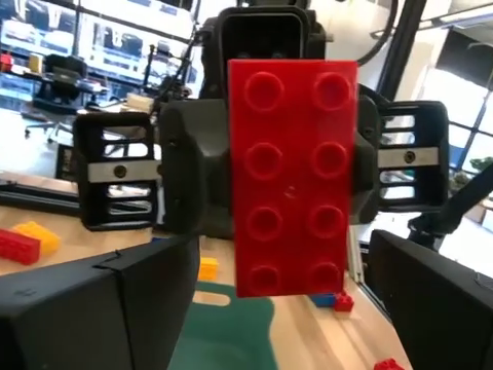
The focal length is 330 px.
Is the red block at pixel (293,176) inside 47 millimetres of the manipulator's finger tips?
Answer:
yep
